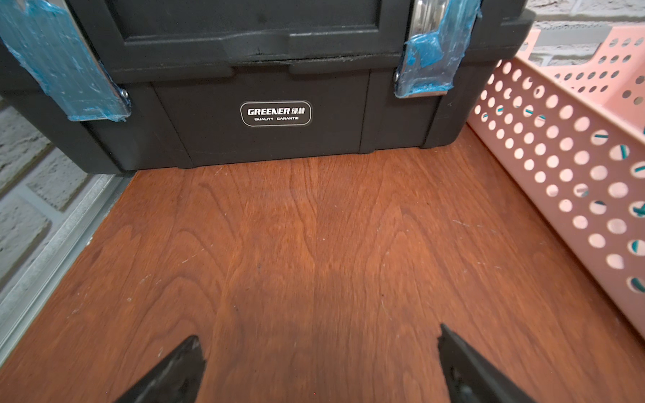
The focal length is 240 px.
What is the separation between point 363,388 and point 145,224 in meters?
0.21

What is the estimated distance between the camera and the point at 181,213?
217 mm

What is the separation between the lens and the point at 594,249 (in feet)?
0.54

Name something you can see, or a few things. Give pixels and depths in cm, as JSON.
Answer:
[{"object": "pink basket", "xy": [544, 161], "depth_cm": 19.5}]

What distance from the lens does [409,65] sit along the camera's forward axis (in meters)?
0.18

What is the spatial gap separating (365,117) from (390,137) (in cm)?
4.1

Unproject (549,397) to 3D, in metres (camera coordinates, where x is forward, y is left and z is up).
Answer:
(0.135, -0.128, -0.104)

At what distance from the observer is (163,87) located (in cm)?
18.0

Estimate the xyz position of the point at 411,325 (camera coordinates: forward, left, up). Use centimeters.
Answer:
(16.0, -5.9, -7.7)

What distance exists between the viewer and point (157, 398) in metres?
0.07

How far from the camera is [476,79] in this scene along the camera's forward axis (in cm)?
20.2

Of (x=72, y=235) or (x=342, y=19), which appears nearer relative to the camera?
(x=342, y=19)

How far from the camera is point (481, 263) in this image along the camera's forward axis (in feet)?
0.61

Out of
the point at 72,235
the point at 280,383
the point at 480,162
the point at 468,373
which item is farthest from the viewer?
the point at 480,162

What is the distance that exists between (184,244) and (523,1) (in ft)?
0.98

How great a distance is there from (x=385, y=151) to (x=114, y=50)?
23.5 centimetres

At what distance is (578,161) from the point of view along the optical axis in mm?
169

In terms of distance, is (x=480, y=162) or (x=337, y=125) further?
(x=480, y=162)
